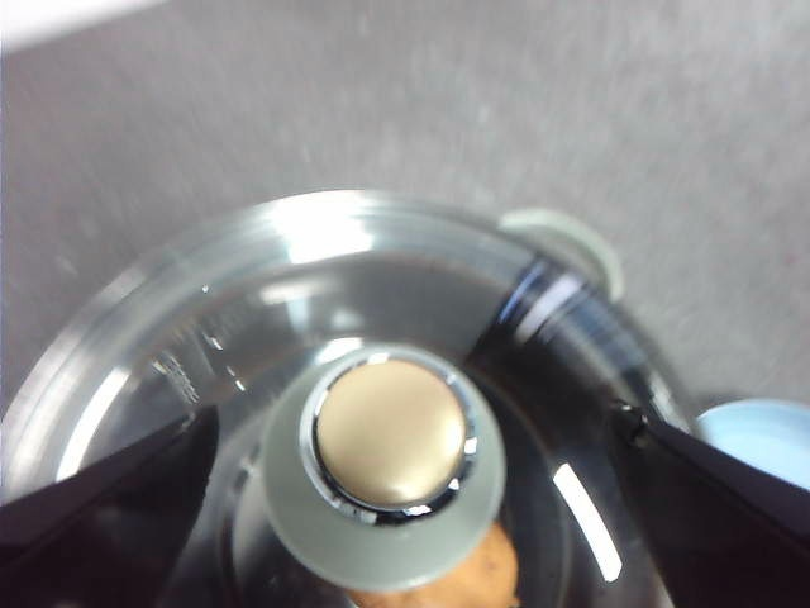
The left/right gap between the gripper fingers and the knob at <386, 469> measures 0.007 m to the left.
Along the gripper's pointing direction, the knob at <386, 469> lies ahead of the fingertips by 0.008 m.
